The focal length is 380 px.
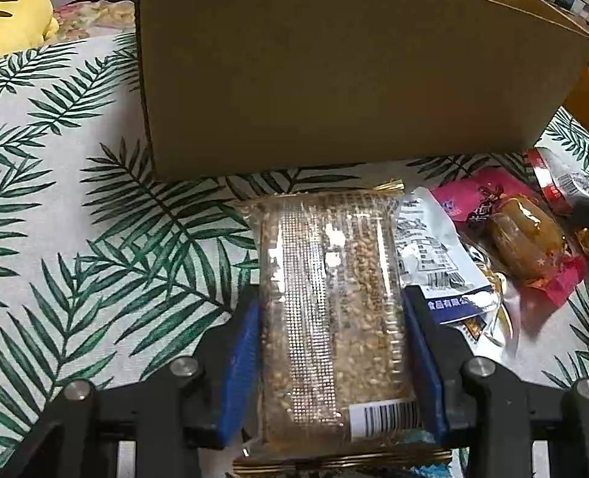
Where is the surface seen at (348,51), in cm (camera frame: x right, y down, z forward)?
(2.4, -8.7, 15.8)

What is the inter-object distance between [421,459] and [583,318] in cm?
16.5

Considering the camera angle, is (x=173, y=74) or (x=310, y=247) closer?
(x=310, y=247)

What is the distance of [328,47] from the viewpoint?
6.06 inches

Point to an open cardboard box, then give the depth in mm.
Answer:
[338,68], 166 mm

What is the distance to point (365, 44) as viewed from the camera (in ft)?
0.511

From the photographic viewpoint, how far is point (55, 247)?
166mm

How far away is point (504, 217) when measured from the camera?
0.189m

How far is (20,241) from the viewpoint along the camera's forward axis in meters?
0.163

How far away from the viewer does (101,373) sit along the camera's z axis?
0.137 metres

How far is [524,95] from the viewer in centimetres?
21.3

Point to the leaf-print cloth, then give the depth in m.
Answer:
(34, 221), 0.173 m

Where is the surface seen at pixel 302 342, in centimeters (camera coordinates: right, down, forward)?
(0.2, 2.9, 10.2)

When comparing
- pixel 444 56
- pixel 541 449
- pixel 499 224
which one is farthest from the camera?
pixel 499 224

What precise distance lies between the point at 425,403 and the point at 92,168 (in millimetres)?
210

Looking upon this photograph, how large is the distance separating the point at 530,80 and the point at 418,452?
0.238m

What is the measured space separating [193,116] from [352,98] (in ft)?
0.269

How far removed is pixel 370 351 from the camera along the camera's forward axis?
100mm

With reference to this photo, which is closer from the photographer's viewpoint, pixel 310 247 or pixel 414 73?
pixel 310 247

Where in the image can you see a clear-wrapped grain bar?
(331, 256)
